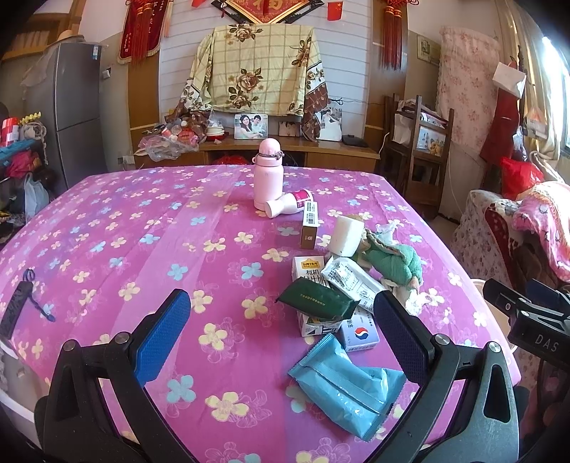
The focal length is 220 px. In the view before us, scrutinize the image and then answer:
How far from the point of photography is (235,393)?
185mm

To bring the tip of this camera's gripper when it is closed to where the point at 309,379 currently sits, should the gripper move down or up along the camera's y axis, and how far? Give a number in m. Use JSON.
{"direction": "down", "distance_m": 0.115}

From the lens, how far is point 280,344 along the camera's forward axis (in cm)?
24.3

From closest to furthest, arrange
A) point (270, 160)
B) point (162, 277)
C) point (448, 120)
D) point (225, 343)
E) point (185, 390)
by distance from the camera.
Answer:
point (185, 390), point (225, 343), point (162, 277), point (270, 160), point (448, 120)

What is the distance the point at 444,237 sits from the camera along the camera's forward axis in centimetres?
124.8

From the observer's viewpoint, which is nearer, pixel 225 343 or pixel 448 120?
pixel 225 343

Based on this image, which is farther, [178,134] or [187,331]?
[178,134]

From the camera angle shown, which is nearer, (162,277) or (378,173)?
(162,277)

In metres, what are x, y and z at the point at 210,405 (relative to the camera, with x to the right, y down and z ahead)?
(-0.076, 0.182, 0.168)

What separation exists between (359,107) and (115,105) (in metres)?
2.19

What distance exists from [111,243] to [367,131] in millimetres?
1865

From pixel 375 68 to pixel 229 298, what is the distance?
77.11 inches

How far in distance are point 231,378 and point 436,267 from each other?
1.374 ft

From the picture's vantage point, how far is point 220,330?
252 millimetres

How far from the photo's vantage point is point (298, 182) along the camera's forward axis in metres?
0.69

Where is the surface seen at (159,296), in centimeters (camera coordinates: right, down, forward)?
(-18.7, 9.7, 28.8)

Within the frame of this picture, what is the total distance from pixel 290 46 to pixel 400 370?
1.77 metres

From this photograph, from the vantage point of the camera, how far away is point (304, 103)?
1.31 m

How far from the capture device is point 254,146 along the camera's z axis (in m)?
1.40

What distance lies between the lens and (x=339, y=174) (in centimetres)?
79.2

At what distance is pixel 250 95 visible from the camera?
4.495 ft

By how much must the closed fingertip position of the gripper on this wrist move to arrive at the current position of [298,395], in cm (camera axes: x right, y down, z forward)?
(1.7, 13.9, 5.7)

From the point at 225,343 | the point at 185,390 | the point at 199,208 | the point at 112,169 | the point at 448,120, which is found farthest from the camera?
the point at 112,169

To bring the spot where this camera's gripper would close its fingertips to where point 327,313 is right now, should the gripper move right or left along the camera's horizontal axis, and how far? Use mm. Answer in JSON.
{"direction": "right", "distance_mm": 47}

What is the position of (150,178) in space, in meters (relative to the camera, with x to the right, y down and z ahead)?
(-0.502, -0.206, 0.711)

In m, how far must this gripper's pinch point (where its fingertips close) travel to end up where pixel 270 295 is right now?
0.19

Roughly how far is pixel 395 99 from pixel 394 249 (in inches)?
65.92
